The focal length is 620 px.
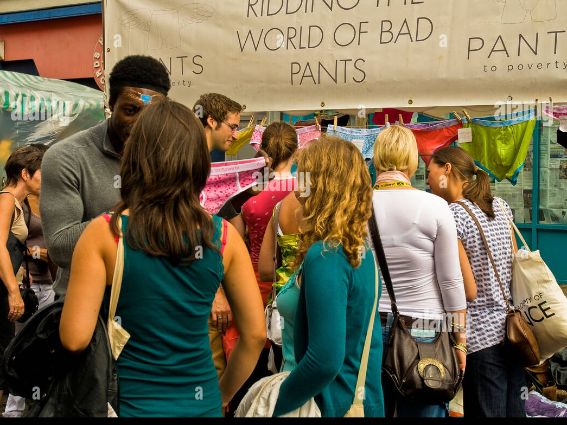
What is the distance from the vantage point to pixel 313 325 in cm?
204

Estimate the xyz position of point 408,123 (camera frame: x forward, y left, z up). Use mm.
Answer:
(5482, -1115, 790)

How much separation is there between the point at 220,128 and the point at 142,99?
1489 millimetres

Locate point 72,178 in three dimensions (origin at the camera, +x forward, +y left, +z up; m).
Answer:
(2.30, 0.79, 0.13)

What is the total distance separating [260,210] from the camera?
367 centimetres

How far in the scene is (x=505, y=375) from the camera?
11.0ft

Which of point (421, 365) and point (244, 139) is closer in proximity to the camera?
point (421, 365)

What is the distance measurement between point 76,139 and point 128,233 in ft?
2.77

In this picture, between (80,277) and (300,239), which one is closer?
(80,277)

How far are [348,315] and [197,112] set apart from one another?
2255mm

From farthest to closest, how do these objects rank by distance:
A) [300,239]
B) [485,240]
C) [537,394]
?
[537,394]
[485,240]
[300,239]

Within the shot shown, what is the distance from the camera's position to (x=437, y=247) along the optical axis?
292 cm

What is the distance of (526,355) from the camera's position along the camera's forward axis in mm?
3266

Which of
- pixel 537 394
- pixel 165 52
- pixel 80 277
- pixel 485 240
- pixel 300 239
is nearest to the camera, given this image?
pixel 80 277

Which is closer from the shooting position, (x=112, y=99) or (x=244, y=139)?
(x=112, y=99)

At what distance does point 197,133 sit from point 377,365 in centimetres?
110

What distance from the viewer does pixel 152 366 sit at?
180 cm

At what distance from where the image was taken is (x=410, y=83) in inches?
184

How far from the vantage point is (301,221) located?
7.70 feet

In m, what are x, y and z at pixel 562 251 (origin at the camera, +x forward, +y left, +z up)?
(8.72, -3.94, -0.55)

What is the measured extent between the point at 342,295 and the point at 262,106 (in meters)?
3.32

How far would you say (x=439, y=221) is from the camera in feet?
9.49

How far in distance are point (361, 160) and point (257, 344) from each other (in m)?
0.81
